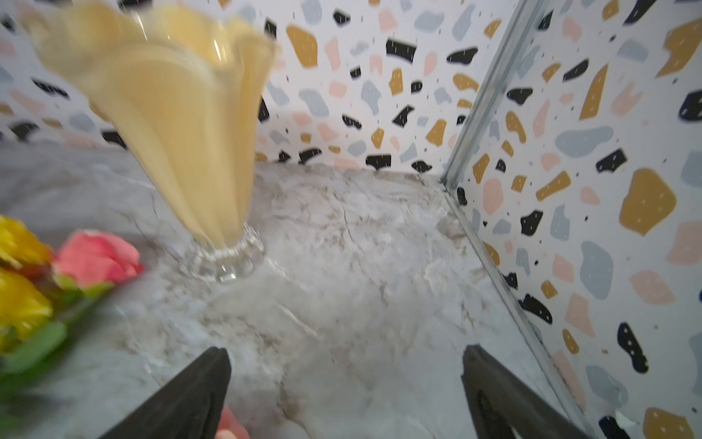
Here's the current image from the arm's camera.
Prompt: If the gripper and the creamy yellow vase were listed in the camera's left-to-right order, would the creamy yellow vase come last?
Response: no

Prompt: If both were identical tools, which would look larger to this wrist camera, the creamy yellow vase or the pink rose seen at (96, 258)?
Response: the creamy yellow vase

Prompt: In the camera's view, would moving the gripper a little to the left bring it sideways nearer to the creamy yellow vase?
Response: yes

